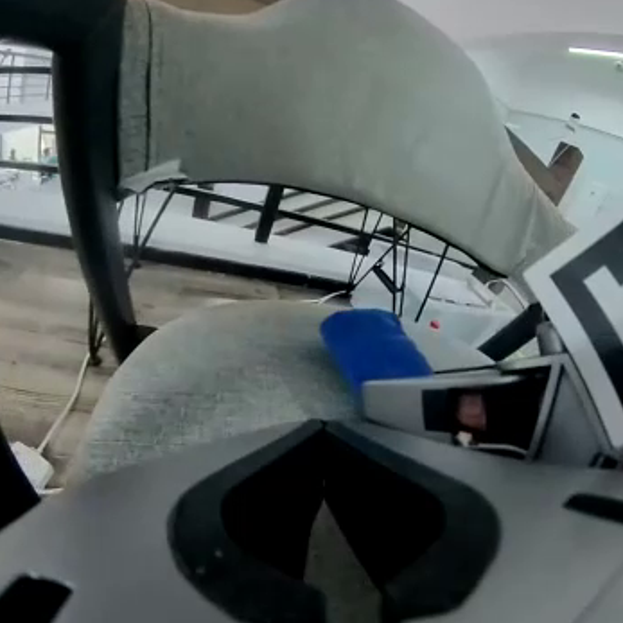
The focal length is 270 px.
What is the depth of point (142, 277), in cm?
83.3
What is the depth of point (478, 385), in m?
0.098
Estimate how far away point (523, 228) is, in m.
0.302
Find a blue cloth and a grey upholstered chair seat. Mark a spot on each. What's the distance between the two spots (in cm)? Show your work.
Blue cloth: pixel (368, 342), depth ≈ 18.2 cm
Grey upholstered chair seat: pixel (225, 370), depth ≈ 16.6 cm
Gap across the image ≈ 9.6 cm
Depth gap = 18.2 - 16.6 = 1.6 cm
Straight-line distance = sqrt(gap across the image^2 + depth gap^2) = sqrt(9.6^2 + 1.6^2) = 9.7 cm
